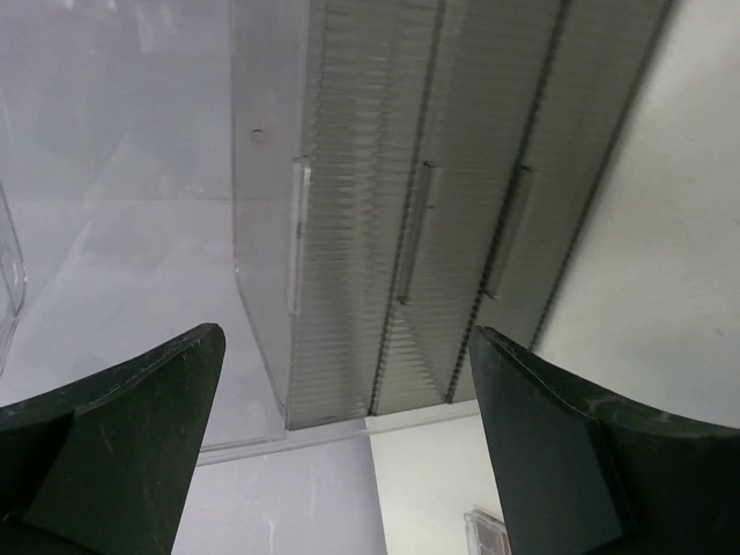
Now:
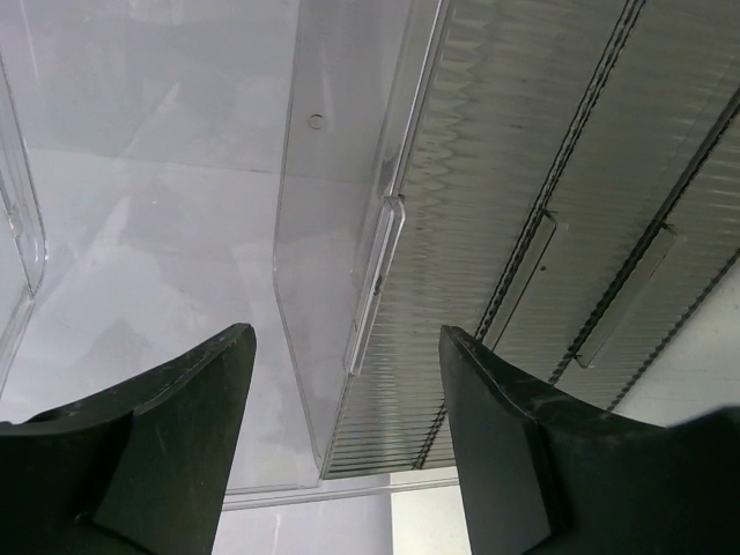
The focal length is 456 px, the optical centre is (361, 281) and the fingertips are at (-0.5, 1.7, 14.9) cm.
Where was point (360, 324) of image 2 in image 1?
[294, 269]
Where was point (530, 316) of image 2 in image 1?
[433, 255]
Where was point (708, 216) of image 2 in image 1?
[558, 158]
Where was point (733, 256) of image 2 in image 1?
[591, 190]
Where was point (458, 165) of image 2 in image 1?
[344, 126]
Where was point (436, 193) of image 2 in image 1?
[333, 150]
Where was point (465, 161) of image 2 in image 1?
[349, 122]
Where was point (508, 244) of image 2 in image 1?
[399, 191]
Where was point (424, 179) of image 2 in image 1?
[320, 138]
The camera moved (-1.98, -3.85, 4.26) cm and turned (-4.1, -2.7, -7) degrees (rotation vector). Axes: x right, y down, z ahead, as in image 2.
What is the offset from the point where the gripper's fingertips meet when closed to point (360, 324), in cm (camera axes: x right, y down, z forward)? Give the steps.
In image 1: (294, 269)
Lens distortion: small
With the camera's turn undone = (294, 269) rotated by (4.1, 2.7, 7) degrees = (319, 230)
Shift in y = 230 − 324 = -94 px
Pixels from centre = 230 − 281 = -51 px
Depth = (focal length × move down − pixels from centre × move ahead) ÷ shift = (456 × (-3.85) − (-51) × 4.26) ÷ (-94) = (-1755.6 − (-217.26)) ÷ (-94) = -1538.34 ÷ (-94) = 16.4 cm
Right of the camera = (x − centre x) × depth ÷ focal length = (360 − 361) × 16.4 ÷ 456 = 0.0 cm
Down from the camera = (y − centre y) × depth ÷ focal length = (324 − 281) × 16.4 ÷ 456 = 1.5 cm
From the fingertips = (right, down, depth) − fingertips = (0.0, 1.5, 16.4) − (-0.5, 1.7, 14.9) = (0.5, -0.2, 1.5) cm
Would closing now pinch that exact spot? maybe
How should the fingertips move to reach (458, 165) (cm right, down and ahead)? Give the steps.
In image 1: (344, 126)
Lens distortion: small
With the camera's turn undone = (344, 126) rotated by (4.1, 2.7, 7) degrees = (387, 89)
Shift in y = 89 − 165 = -76 px
Pixels from centre = 89 − 281 = -192 px
Depth = (focal length × move down − pixels from centre × move ahead) ÷ shift = (456 × (-3.85) − (-192) × 4.26) ÷ (-76) = (-1755.6 − (-817.92)) ÷ (-76) = -937.68 ÷ (-76) = 12.3 cm
Right of the camera = (x − centre x) × depth ÷ focal length = (458 − 361) × 12.3 ÷ 456 = 2.6 cm
Down from the camera = (y − centre y) × depth ÷ focal length = (165 − 281) × 12.3 ÷ 456 = -3.1 cm
From the fingertips = (right, down, depth) − fingertips = (2.6, -3.1, 12.3) − (-0.5, 1.7, 14.9) = (3.1, -4.8, -2.6) cm
Would closing now pinch that exact spot? no
